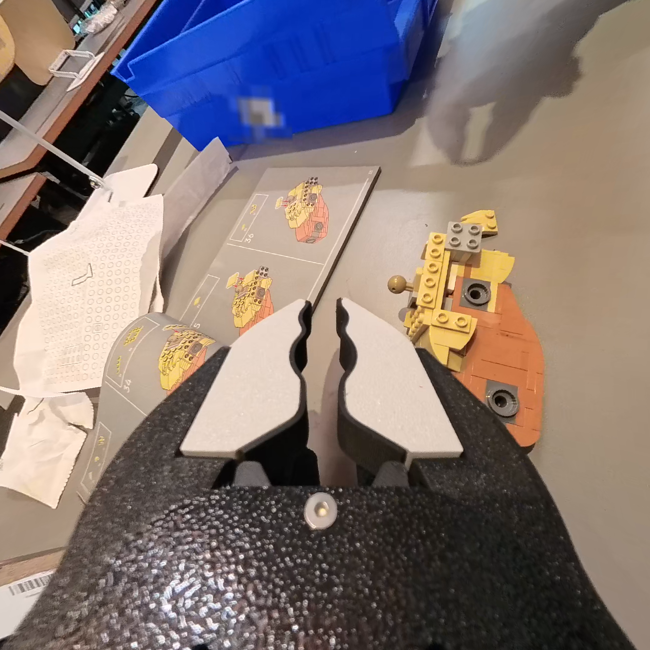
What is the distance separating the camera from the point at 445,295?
13.6 cm

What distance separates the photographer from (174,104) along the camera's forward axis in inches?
11.61

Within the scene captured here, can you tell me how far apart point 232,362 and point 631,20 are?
0.332 metres

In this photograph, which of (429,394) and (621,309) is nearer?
(429,394)

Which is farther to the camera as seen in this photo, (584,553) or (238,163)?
(238,163)

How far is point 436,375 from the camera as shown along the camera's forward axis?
83 millimetres

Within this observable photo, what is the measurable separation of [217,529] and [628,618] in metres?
0.151

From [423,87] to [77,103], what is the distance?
1.750m

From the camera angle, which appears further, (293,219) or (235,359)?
(293,219)

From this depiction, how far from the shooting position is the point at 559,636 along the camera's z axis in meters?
0.037

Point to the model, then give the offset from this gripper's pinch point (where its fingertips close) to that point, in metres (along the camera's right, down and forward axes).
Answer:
[471,316], offset (0.071, 0.007, -0.013)

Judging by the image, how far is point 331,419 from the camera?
0.164 metres

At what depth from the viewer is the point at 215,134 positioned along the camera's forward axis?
12.70 inches

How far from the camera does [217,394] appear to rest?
0.076 m

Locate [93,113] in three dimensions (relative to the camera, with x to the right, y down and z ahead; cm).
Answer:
(-114.0, -104.2, 134.2)

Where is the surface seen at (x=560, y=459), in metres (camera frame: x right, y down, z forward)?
(0.102, 0.058, 0.118)

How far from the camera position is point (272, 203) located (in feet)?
0.845

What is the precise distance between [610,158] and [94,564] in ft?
0.872
